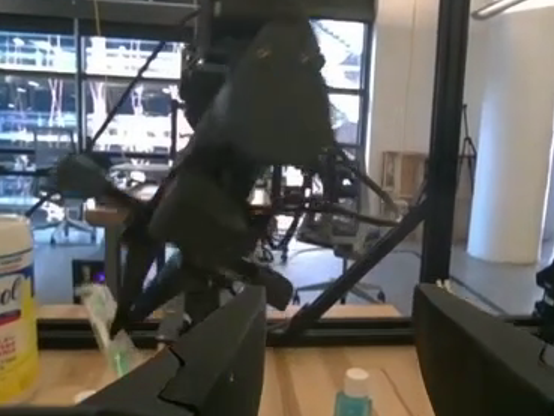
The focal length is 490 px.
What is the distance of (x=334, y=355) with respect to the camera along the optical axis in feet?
2.359

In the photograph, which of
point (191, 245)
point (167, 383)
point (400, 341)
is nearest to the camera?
point (167, 383)

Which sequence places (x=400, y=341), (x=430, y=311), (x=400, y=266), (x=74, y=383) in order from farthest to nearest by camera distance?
(x=400, y=266), (x=400, y=341), (x=74, y=383), (x=430, y=311)

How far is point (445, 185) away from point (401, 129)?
166.86 inches

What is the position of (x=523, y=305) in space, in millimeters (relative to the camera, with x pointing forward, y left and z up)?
(3308, -1727, -684)

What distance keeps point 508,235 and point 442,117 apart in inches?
166.85

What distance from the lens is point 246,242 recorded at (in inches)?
11.33

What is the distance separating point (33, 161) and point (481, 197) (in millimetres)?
4181

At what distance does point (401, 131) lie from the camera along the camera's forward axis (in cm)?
478.5

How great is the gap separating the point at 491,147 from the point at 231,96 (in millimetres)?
4664

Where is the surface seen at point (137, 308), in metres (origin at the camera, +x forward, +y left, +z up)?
(0.342, 0.097, -0.070)

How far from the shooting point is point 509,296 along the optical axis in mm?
3524

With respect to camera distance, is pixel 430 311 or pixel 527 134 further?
pixel 527 134

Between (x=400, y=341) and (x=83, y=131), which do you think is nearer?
(x=400, y=341)

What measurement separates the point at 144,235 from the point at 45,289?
11.207 ft

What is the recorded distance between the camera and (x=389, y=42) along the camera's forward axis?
15.332 ft

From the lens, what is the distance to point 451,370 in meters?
0.084

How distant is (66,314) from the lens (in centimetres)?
81.4

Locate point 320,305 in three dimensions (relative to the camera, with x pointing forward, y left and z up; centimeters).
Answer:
(74.5, -6.8, -15.0)

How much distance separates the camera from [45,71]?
4439mm

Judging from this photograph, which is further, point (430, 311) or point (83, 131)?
point (83, 131)

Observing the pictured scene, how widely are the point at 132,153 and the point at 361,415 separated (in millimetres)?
4302

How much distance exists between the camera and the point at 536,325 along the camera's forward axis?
2.609 ft
